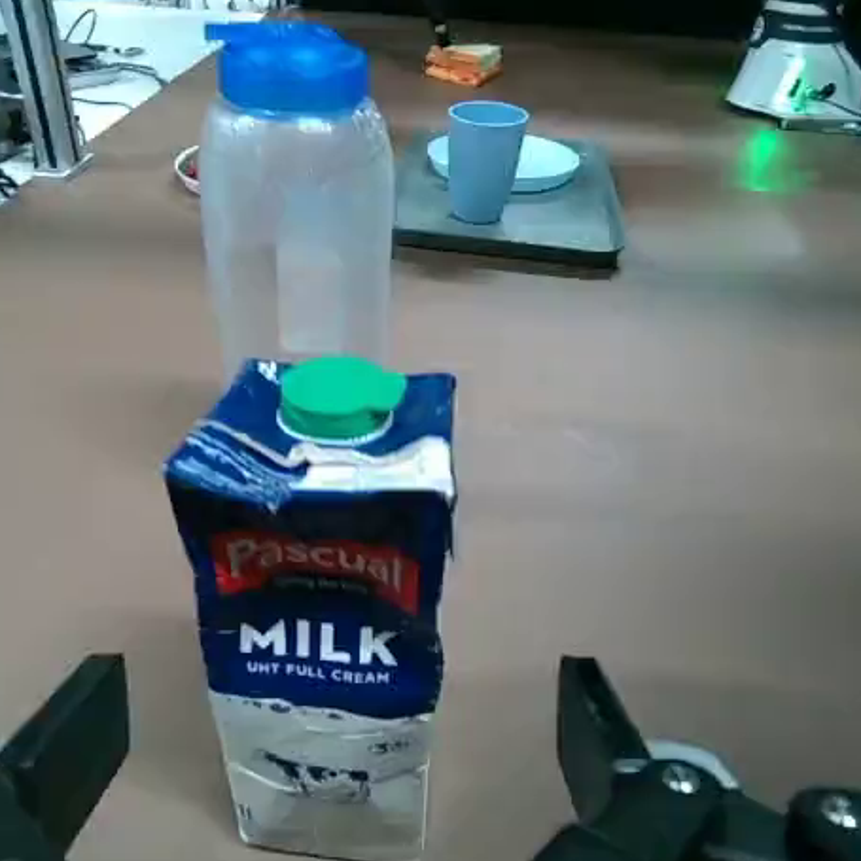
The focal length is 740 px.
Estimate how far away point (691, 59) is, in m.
1.520
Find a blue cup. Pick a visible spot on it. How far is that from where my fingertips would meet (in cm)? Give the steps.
Where the fingertips would meet: pixel (346, 667), depth ≈ 15.6 cm
Blue cup: pixel (485, 129), depth ≈ 69.8 cm
Ahead = object depth − fingertip depth = 69.8 − 15.6 = 54.2 cm
Right of the fingertips ≈ 10.3 cm
Down from the fingertips ≈ -33.6 cm
Distance = √(ahead² + right² + down²) = √(54.2² + 10.3² + (-33.6)²) = 64.6 cm
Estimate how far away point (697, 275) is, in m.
0.714
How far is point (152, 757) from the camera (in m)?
0.319
